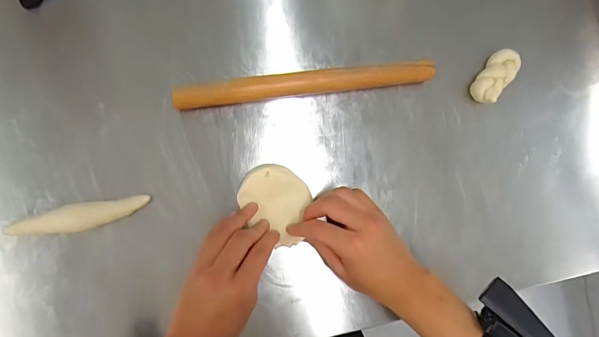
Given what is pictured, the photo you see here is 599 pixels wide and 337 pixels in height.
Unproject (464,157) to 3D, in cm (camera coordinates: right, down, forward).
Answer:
(20.5, -1.3, 46.3)

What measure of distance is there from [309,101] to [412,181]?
0.521 ft

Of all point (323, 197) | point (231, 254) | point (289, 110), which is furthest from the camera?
point (289, 110)

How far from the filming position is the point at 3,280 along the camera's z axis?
0.435 meters

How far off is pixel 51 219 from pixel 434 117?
43.7 cm

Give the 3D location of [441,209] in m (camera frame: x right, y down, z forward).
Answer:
(0.175, 0.050, 0.461)

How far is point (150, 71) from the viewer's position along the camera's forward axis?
41.3 centimetres

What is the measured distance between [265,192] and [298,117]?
0.313 ft

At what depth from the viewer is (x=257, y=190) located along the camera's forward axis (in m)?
0.418

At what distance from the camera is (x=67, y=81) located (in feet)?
1.337

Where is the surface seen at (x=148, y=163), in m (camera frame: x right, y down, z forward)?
(-0.166, -0.005, 0.412)

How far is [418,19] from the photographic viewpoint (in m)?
0.479

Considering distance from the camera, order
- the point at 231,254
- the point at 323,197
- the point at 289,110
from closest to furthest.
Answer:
the point at 231,254
the point at 323,197
the point at 289,110

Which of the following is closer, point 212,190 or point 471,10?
point 212,190

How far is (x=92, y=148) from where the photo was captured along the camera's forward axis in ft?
1.329

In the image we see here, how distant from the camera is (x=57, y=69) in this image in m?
0.407

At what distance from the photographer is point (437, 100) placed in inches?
18.21

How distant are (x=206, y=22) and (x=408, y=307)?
38.4 cm

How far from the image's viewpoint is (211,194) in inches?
16.44

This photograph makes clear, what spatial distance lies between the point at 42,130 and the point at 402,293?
1.353 ft

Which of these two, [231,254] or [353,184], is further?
[353,184]

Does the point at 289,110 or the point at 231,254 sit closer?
the point at 231,254

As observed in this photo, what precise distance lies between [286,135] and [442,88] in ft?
0.666
